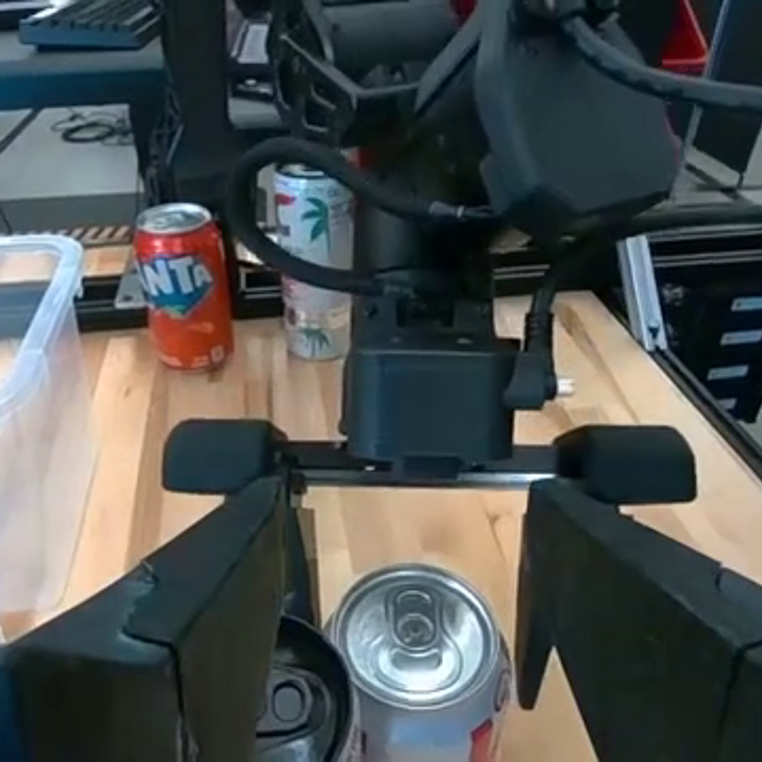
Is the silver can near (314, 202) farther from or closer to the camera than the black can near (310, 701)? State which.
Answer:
farther
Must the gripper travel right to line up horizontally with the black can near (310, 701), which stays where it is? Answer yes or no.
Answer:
No.
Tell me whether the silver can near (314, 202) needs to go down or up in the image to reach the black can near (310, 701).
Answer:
down
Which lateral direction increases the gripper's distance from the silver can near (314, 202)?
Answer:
right
